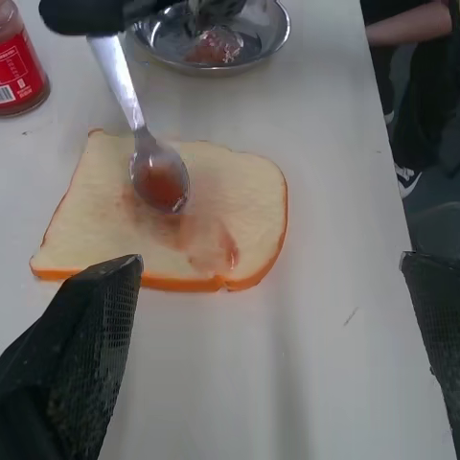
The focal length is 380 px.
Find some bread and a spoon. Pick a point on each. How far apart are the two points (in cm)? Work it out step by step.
Bread: at (234, 225), depth ≈ 21.7 cm
Spoon: at (157, 170), depth ≈ 19.4 cm
Gap in the image plane ≈ 4.8 cm
Depth gap = 21.7 - 19.4 = 2.3 cm
Total distance = √(gap in the image plane² + depth gap²) = √(4.8² + 2.3²) = 5.3 cm
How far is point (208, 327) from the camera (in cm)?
19.5
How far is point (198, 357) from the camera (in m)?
0.186
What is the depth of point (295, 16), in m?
0.369
